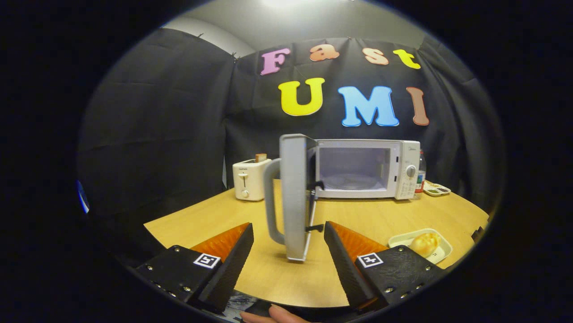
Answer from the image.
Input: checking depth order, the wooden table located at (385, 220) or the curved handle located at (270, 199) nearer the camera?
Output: the curved handle
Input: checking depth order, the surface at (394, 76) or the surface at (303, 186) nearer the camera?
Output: the surface at (303, 186)
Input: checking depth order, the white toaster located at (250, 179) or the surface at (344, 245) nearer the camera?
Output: the surface at (344, 245)
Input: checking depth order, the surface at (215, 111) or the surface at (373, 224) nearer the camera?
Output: the surface at (373, 224)
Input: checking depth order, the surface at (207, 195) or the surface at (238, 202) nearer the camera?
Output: the surface at (238, 202)
